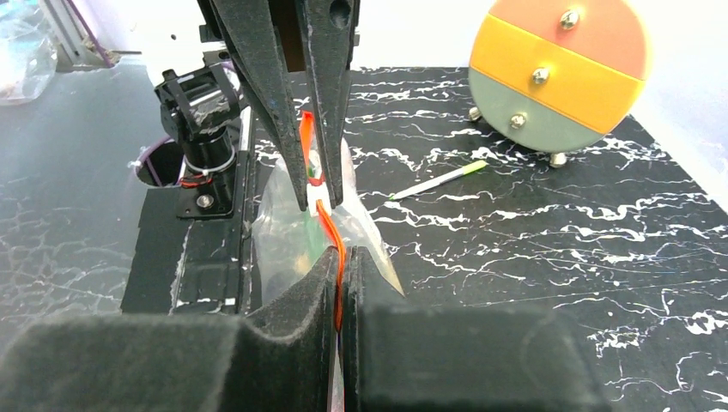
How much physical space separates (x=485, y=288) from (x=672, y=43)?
60.1cm

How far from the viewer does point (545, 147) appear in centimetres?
55.7

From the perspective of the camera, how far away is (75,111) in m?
0.574

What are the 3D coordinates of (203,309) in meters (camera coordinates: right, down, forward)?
(-0.170, 0.105, 0.392)

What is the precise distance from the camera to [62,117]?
1.843 feet

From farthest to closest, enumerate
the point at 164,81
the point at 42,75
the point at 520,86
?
the point at 42,75 → the point at 520,86 → the point at 164,81

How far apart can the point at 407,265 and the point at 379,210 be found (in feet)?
0.292

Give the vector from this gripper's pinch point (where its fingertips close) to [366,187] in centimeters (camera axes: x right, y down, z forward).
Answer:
(1.1, -4.8, 37.3)

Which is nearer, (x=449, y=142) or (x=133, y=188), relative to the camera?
(x=133, y=188)

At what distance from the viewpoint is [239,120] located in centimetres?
57.5

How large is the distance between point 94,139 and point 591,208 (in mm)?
731

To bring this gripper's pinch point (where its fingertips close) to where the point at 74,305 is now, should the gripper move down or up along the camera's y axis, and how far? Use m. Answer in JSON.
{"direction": "down", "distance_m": 0.082}

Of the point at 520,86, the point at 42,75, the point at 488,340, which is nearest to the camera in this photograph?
the point at 488,340

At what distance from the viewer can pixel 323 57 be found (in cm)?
14.3

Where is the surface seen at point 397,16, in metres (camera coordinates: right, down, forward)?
(0.061, -0.360, 0.689)

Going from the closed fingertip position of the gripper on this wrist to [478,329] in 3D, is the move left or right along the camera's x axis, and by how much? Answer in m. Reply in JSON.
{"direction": "right", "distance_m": 0.018}

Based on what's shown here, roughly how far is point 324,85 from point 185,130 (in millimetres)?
339

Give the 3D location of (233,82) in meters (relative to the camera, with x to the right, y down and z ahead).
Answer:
(-0.157, -0.152, 0.444)

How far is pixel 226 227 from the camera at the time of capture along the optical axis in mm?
462

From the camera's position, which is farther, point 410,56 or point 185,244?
point 410,56

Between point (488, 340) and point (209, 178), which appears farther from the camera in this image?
point (209, 178)

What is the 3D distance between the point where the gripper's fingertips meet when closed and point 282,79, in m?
0.072

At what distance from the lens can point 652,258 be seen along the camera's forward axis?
0.490m

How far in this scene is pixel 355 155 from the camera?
56.3 centimetres

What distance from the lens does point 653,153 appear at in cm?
63.7

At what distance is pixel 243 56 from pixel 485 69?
496mm

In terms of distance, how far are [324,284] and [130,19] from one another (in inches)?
29.78
